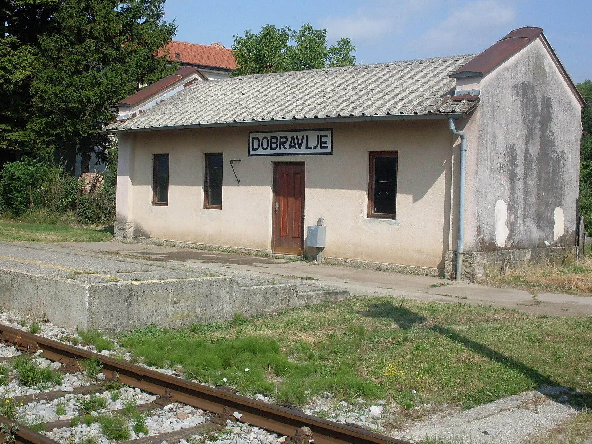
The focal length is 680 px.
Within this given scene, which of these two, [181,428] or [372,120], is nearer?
[181,428]

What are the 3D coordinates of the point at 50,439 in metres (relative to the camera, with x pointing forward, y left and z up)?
(4.22, 1.53, -1.36)

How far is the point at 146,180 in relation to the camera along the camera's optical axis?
20.5 metres

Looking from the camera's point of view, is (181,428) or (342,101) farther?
(342,101)

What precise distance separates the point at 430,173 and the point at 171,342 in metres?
8.34

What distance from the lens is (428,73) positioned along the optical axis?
54.4 ft

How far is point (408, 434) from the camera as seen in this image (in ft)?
16.5

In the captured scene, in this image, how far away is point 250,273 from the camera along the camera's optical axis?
44.2ft

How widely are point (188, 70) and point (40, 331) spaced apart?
16275 mm

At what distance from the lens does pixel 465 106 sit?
531 inches

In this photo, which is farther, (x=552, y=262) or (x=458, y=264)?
(x=552, y=262)

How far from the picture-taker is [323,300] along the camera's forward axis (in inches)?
419

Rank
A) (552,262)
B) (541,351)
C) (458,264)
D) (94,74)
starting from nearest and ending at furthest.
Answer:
(541,351)
(458,264)
(552,262)
(94,74)

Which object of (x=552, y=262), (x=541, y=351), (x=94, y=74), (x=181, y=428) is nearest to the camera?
(x=181, y=428)

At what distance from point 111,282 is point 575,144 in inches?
563

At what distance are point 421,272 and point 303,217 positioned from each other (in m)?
3.55

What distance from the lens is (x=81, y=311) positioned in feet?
26.2

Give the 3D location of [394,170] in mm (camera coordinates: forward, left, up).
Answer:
(15154, -2194, 1149)

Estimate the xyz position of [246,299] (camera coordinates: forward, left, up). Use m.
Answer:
(9.57, 0.69, -1.09)

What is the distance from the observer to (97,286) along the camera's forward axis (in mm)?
7973

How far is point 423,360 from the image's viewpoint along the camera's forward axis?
272 inches

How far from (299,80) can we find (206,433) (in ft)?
51.4

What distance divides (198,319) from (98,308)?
1.46 metres
